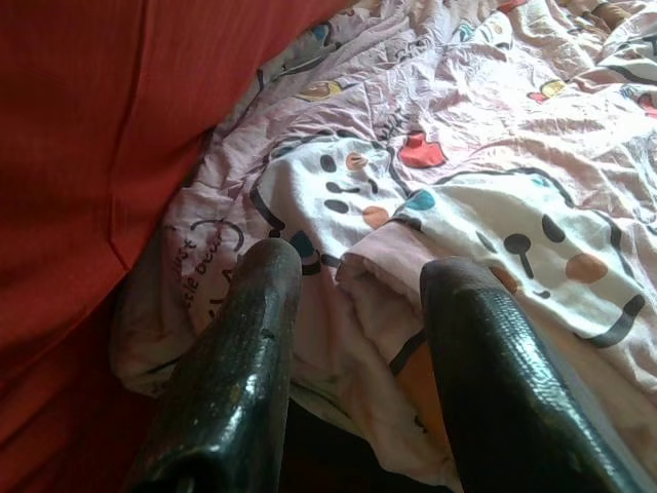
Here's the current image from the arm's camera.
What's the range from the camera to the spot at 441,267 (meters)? 0.093m
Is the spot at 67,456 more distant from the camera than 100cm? no
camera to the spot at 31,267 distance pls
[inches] 10.1in
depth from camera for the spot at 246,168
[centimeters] 44.6cm
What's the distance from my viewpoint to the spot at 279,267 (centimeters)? 8.7cm
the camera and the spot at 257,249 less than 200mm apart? yes
